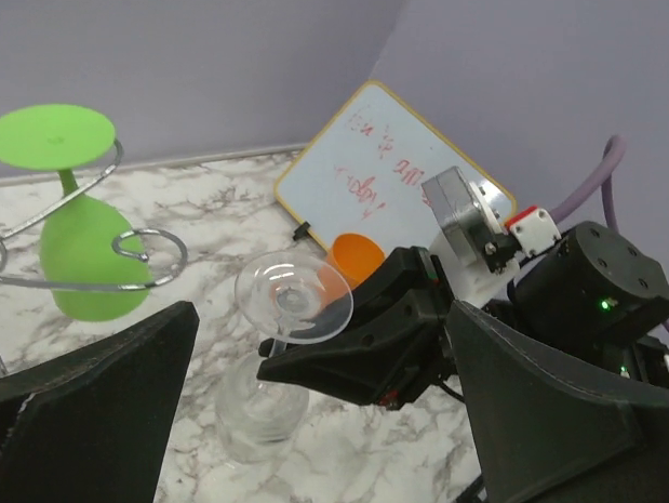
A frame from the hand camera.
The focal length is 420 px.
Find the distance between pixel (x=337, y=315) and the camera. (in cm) 24.7 centimetres
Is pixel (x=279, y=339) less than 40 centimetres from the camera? yes
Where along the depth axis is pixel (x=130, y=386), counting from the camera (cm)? 10.2 centimetres
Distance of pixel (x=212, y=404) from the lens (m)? 0.545 metres
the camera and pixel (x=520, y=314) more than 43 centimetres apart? no
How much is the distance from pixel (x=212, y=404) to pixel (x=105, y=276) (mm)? 270 millimetres
